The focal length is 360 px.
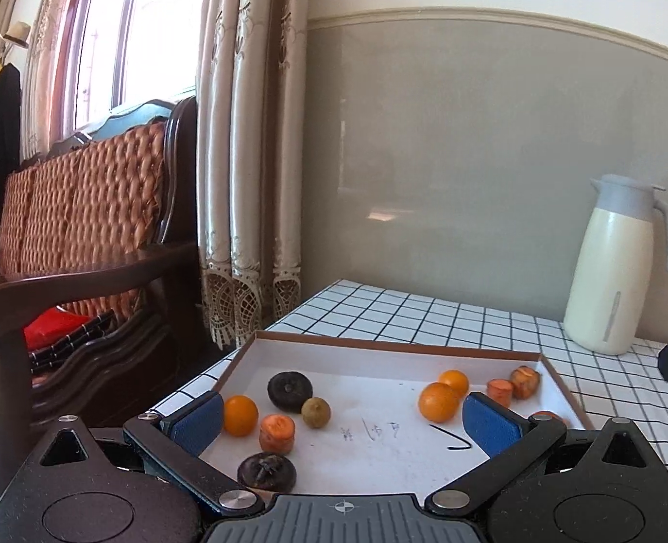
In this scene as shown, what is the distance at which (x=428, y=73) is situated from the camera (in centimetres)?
58.6

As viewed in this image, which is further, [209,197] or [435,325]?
[209,197]

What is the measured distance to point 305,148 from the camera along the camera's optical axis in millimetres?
711

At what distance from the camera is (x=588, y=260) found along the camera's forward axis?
45.3 cm

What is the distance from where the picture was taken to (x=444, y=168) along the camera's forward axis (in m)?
0.62

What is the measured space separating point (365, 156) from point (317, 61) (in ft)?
0.77

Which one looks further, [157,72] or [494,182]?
[157,72]

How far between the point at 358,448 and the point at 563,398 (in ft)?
0.67

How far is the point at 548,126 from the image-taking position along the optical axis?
20.42 inches

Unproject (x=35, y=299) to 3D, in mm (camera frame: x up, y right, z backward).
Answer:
(-28, -443, -404)

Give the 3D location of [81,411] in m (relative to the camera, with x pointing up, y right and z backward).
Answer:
(-0.236, -0.457, -0.499)

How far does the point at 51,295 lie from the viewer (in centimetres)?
42.8

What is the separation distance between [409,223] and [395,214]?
1.29 inches

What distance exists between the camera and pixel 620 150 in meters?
0.47

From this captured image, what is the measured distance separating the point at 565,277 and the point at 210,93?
0.74 meters

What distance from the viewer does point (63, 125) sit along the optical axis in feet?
4.36

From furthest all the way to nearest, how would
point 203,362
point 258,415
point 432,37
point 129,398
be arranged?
1. point 203,362
2. point 129,398
3. point 432,37
4. point 258,415

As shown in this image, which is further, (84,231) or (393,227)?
(84,231)

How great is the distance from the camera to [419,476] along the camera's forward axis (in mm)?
251

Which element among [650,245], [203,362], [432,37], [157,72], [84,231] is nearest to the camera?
[650,245]

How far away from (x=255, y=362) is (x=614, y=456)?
362 millimetres

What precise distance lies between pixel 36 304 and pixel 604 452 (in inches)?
24.13

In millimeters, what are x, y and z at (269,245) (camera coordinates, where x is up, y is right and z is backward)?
(51, -126, -703)
